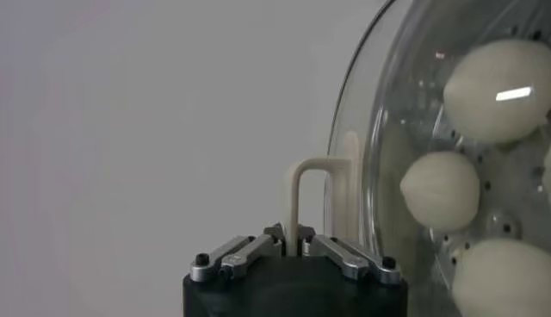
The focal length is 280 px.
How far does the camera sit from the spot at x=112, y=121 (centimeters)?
~52.3 centimeters
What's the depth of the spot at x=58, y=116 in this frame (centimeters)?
~51.9 centimeters
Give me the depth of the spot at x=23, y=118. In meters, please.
~0.514 meters
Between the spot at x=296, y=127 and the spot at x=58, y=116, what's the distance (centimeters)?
~44.1 centimeters
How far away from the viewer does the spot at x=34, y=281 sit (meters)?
~0.508 meters
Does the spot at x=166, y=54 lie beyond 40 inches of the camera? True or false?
false
